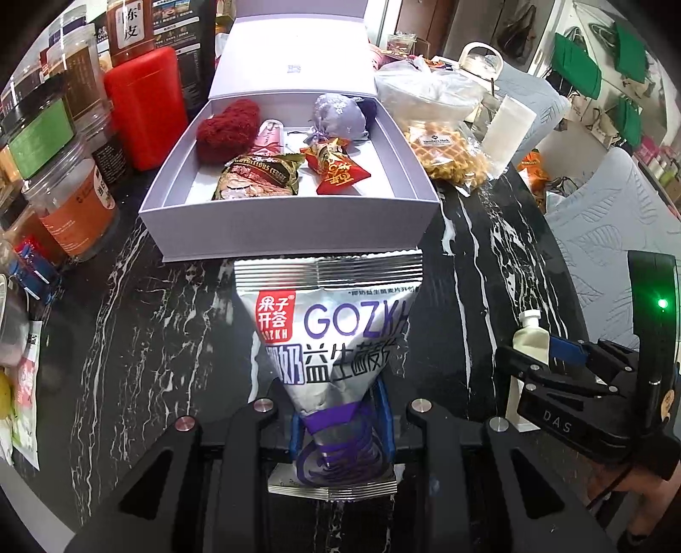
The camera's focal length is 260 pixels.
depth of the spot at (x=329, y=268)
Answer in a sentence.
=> The range from the camera to the spot at (x=329, y=268) is 87 mm.
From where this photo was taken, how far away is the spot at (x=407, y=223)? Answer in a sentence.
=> In this image, the depth of the spot at (x=407, y=223) is roughly 188 mm.
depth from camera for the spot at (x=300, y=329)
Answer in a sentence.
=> Seen from the camera, the spot at (x=300, y=329) lies at a depth of 80 mm.
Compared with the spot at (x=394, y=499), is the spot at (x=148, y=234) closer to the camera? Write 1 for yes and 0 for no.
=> 0
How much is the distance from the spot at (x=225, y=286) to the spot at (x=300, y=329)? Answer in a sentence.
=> A straight line from the spot at (x=225, y=286) to the spot at (x=300, y=329) would be 127 mm long.
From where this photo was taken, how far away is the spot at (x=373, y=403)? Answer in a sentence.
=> The camera sees the spot at (x=373, y=403) at a depth of 86 mm.
